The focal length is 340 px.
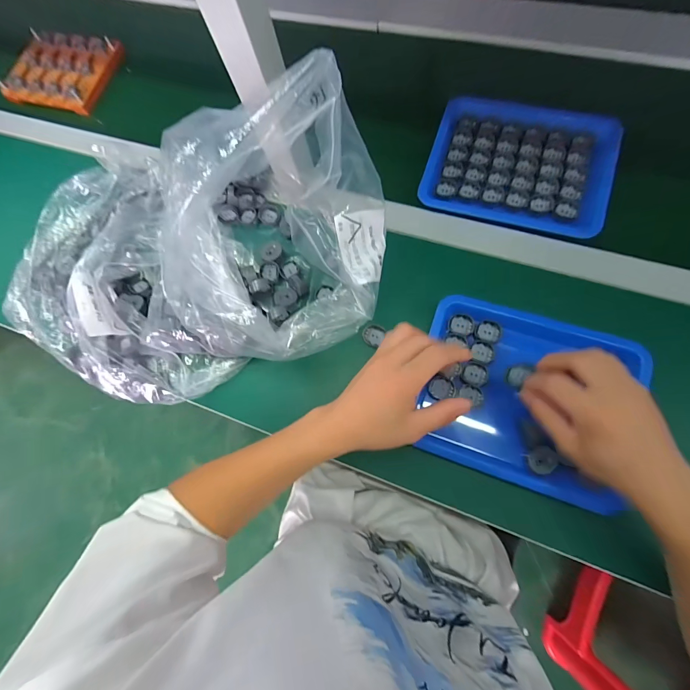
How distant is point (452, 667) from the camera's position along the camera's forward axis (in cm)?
25.1

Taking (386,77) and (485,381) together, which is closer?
(485,381)

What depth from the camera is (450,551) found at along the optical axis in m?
0.428

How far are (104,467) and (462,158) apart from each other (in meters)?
1.321

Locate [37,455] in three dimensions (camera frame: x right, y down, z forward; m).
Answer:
(-1.076, 0.388, 1.190)

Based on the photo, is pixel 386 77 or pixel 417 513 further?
pixel 386 77

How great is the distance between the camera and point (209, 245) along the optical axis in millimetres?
342

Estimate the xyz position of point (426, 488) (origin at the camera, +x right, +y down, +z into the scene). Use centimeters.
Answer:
(8.9, 15.7, 37.4)

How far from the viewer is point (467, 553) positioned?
0.432m

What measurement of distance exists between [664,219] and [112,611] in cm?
66.5

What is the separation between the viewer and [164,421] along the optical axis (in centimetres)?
117.2

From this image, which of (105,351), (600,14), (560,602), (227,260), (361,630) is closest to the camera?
(361,630)

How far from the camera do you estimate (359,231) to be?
0.361m

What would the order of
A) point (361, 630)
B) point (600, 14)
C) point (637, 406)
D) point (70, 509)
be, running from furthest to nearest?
1. point (70, 509)
2. point (600, 14)
3. point (637, 406)
4. point (361, 630)

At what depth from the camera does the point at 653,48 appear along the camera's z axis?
0.511m

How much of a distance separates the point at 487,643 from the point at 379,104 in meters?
1.129

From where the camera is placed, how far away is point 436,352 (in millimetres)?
279

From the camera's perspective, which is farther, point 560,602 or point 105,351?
point 560,602

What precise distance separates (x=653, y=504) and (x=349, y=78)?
109.8 centimetres

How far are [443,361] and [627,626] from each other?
993 mm

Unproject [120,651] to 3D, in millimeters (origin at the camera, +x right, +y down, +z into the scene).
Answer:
(-118, 161, 179)

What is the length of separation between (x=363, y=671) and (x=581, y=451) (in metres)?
0.221

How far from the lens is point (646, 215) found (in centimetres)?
46.2
